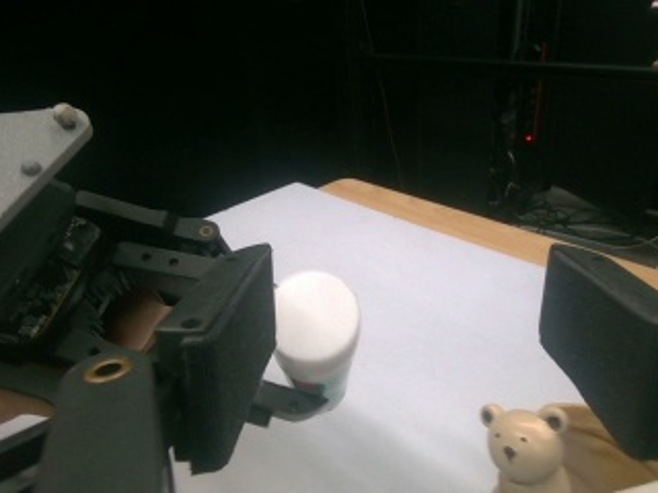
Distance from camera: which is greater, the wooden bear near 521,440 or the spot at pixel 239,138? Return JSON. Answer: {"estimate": "spot at pixel 239,138"}
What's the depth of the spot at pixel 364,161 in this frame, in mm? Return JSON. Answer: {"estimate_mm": 1507}
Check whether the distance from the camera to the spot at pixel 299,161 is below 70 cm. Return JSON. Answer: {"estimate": false}
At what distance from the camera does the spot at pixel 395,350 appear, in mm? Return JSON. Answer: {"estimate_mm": 350}
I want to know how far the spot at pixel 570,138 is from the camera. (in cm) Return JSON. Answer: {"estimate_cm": 180.1}
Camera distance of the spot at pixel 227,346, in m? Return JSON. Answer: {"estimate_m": 0.071}
